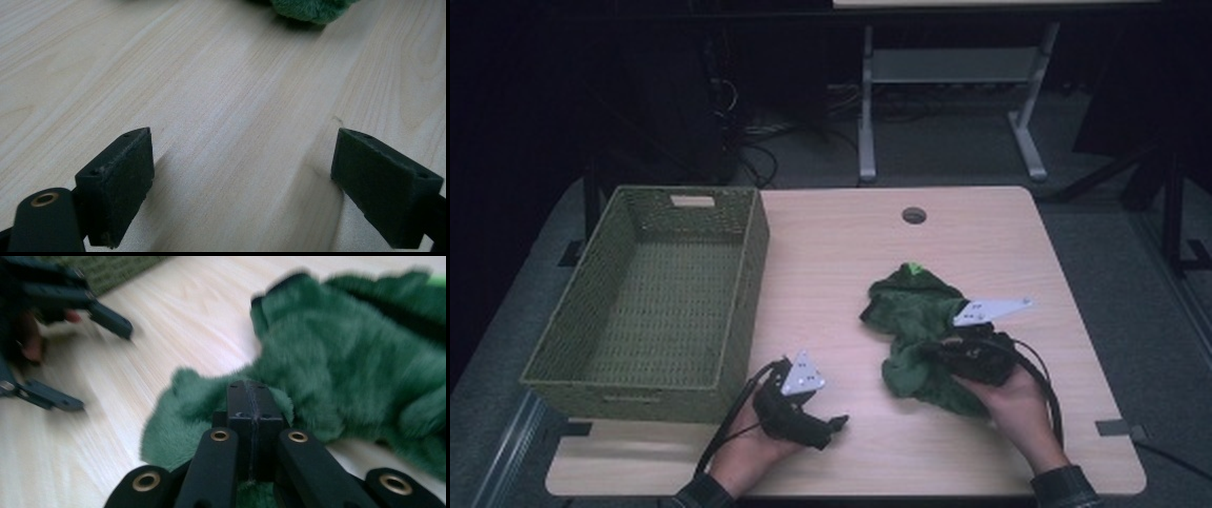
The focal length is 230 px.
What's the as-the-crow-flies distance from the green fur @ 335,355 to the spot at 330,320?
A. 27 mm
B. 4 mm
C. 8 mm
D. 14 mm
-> A. 27 mm
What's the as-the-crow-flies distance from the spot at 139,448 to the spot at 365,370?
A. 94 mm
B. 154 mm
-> B. 154 mm
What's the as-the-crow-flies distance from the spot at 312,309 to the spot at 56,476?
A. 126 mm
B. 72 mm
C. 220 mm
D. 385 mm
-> C. 220 mm
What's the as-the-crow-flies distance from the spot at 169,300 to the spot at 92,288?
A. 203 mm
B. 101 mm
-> B. 101 mm
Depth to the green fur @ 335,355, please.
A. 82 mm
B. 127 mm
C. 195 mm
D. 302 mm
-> B. 127 mm
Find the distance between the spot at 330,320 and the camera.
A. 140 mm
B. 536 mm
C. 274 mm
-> A. 140 mm
